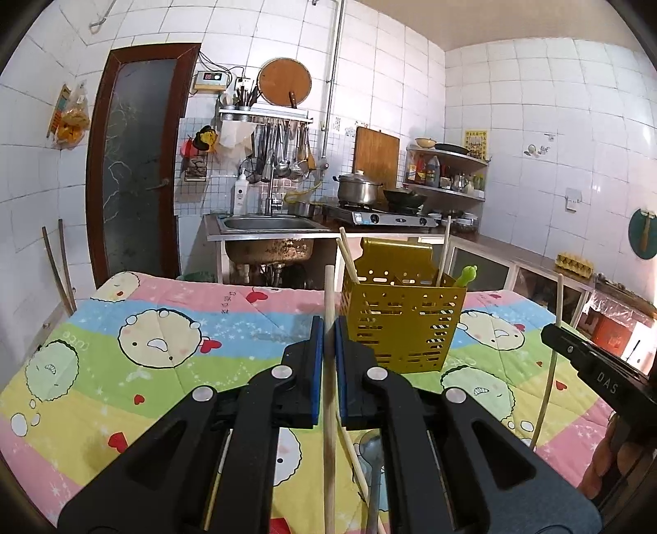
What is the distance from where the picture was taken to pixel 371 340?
29.5 centimetres

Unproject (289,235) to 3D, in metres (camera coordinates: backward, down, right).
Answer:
(-1.074, -0.111, -0.166)

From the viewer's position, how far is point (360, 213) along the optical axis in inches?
52.59

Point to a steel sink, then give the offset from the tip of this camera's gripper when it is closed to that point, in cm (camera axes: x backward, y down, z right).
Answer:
(267, 230), offset (-96.4, -17.1, -26.9)

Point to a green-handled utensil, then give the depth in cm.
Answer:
[466, 276], 28.1 cm

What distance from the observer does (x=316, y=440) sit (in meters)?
0.204

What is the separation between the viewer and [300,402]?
0.216 ft

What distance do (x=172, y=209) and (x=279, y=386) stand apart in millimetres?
1575

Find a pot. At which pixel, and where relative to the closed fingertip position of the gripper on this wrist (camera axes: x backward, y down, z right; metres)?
(357, 191), offset (-1.287, -0.437, 0.169)

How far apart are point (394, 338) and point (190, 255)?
1.484 m

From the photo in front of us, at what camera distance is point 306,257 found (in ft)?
4.158

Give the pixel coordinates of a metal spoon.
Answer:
(372,448)

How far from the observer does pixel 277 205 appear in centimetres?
155.4

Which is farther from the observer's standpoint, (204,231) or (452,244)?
(452,244)

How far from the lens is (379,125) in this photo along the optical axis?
5.834ft

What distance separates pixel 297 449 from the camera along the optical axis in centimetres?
19.1

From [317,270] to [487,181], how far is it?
1.692m

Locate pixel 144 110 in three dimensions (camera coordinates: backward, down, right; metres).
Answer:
(-1.006, -0.897, -1.096)

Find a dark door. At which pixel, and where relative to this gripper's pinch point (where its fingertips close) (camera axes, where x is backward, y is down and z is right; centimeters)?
(136, 164), offset (-97.3, -60.8, -114.1)

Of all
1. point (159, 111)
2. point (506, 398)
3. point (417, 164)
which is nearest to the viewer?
point (506, 398)

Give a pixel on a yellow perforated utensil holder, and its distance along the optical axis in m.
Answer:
[405, 325], 0.292 m

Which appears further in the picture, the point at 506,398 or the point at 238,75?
the point at 238,75

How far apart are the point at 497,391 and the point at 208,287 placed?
53.7 cm
